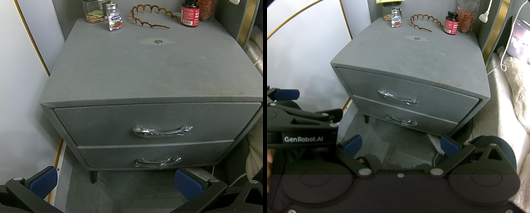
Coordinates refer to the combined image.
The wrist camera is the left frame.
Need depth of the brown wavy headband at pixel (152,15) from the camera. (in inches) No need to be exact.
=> Somewhere near 22 in.
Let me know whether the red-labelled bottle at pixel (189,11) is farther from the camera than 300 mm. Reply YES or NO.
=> YES
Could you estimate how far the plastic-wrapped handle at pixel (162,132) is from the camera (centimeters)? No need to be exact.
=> Roughly 40 cm from the viewpoint.
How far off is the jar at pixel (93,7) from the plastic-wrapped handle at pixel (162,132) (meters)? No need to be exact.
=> Roughly 0.45 m in a straight line.
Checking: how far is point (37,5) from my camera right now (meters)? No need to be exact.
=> Somewhere near 0.50 m.
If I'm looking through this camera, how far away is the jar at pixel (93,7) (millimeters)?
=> I'd estimate 518 mm.
